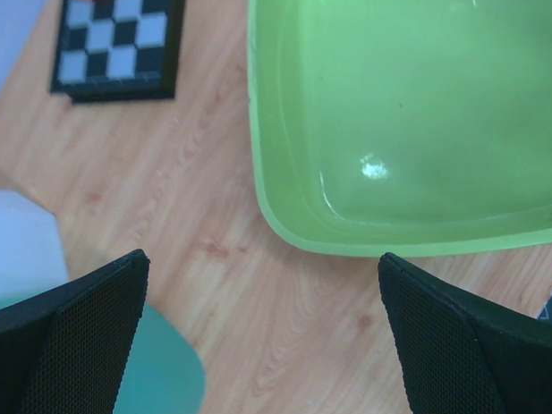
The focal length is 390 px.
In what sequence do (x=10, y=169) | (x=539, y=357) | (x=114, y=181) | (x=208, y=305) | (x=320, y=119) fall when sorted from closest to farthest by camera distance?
(x=539, y=357)
(x=320, y=119)
(x=208, y=305)
(x=114, y=181)
(x=10, y=169)

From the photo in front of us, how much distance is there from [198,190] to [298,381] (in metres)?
0.225

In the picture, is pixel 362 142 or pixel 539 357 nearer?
pixel 539 357

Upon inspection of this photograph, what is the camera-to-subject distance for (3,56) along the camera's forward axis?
1.729 feet

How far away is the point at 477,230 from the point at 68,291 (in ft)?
0.899

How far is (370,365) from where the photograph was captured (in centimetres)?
36.0

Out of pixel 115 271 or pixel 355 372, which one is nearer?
pixel 115 271

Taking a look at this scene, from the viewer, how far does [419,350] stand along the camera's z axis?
4.34 inches

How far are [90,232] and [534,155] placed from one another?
461mm

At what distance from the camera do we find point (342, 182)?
0.358 meters

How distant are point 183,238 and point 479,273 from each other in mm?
296

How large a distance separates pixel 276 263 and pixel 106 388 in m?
0.293

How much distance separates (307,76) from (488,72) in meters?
0.156

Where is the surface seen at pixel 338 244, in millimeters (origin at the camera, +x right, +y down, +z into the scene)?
(46, 28, 289)

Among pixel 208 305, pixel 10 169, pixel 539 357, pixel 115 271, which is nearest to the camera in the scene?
pixel 539 357

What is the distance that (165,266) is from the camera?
43.2 centimetres

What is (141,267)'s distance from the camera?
139 millimetres

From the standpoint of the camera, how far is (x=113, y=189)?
46.5 cm

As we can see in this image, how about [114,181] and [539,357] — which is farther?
[114,181]

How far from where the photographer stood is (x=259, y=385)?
38.6 centimetres

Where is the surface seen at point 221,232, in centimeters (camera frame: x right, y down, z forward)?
(-6.0, 2.7, 41.8)

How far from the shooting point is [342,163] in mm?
359

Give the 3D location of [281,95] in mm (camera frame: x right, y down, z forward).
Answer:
(5, -104, 361)
